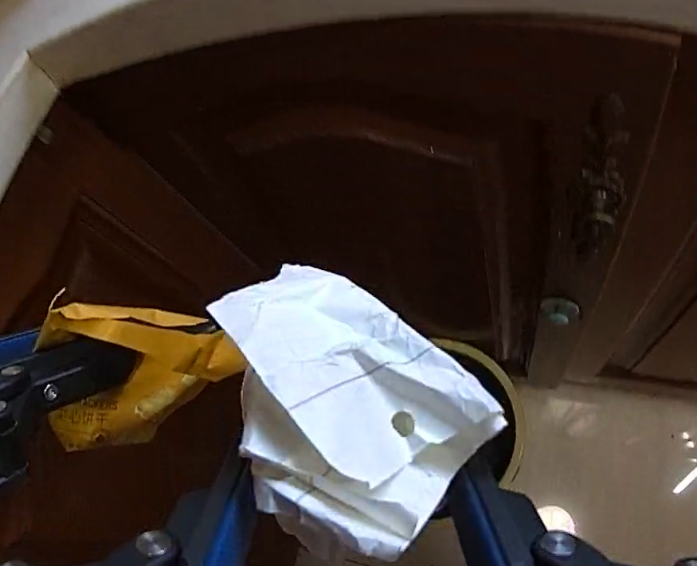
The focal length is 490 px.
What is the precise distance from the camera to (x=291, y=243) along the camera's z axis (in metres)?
0.465

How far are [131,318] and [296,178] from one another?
0.219 metres

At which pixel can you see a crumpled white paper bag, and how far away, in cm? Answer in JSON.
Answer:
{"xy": [360, 411], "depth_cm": 9.4}

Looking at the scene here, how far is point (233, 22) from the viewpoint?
19.7cm

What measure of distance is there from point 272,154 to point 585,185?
200 millimetres

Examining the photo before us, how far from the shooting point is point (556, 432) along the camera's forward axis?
72.3 cm

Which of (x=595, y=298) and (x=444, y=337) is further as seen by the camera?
(x=444, y=337)

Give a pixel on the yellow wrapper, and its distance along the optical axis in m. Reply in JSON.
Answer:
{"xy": [161, 384], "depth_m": 0.150}

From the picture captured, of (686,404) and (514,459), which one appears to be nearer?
(514,459)

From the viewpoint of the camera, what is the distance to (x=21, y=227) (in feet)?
0.850

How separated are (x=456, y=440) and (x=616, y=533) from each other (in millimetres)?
768

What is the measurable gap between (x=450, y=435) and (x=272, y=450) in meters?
0.036

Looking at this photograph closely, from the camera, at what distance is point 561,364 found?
0.561 metres

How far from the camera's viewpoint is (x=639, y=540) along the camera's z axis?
1.997 ft

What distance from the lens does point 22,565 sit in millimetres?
61

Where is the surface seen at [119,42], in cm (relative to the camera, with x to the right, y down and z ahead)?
(-12.1, -13.0, 21.6)

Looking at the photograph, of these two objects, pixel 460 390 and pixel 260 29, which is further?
pixel 260 29

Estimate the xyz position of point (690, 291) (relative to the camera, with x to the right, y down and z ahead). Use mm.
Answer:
(300, 2, 352)

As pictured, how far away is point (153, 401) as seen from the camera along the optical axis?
0.149 meters
